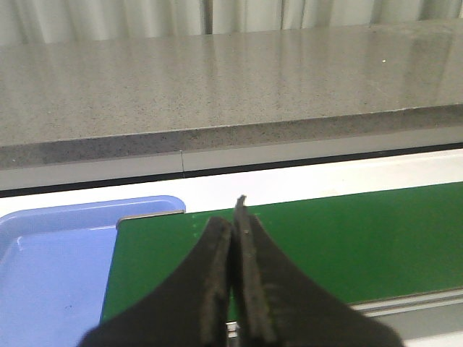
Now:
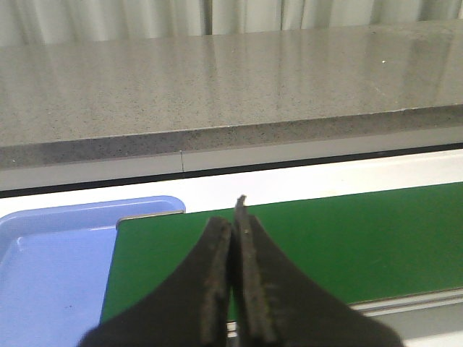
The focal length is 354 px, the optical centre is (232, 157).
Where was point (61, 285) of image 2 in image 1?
[60, 285]
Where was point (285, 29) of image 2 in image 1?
[285, 28]
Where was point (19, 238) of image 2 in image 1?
[19, 238]
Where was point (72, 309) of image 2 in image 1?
[72, 309]
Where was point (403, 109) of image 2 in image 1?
[403, 108]
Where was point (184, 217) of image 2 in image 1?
[184, 217]
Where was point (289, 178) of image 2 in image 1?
[290, 177]
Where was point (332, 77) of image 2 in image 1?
[332, 77]
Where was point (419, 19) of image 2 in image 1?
[419, 19]
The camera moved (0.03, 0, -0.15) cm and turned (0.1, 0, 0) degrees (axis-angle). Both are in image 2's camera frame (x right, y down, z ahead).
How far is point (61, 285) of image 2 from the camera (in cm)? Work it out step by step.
Same point in image 1: (60, 285)
Lens distortion: small
Without the rotation = (60, 285) rotated by (-0.1, 0, 0) degrees = (60, 286)
Disparity in x = 60 − 61 = -1 px, too small to triangulate
Depth ≈ 42.9 cm
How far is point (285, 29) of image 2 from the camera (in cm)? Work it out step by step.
Same point in image 1: (285, 28)
Lens distortion: small
Without the rotation = (285, 28) rotated by (-0.1, 0, 0) degrees = (285, 29)
Disparity in x = 285 − 285 = 0 px, too small to triangulate
Depth ≈ 111.7 cm
